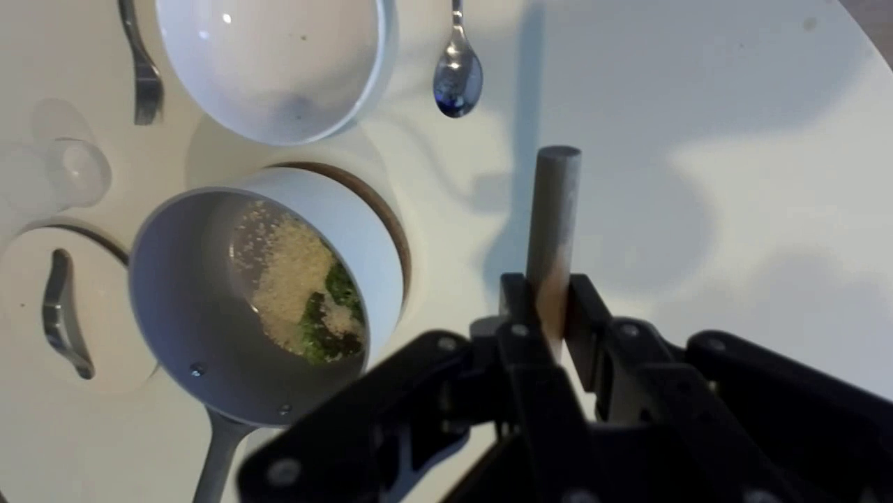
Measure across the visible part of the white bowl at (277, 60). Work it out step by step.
Physical size: about 16.4 cm
Edge pixels: (176, 72), (382, 72)
Size in pixels = 382 - 176 = 206 px
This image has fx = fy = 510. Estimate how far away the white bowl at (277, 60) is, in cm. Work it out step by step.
Depth = focal length * physical size / size in pixels = 510 * 16.4 / 206 = 40.6 cm
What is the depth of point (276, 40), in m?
0.417
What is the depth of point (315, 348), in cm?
46.6
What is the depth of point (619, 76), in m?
0.386
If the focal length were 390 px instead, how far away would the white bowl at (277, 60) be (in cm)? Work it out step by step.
Depth = focal length * physical size / size in pixels = 390 * 16.4 / 206 = 31.0 cm
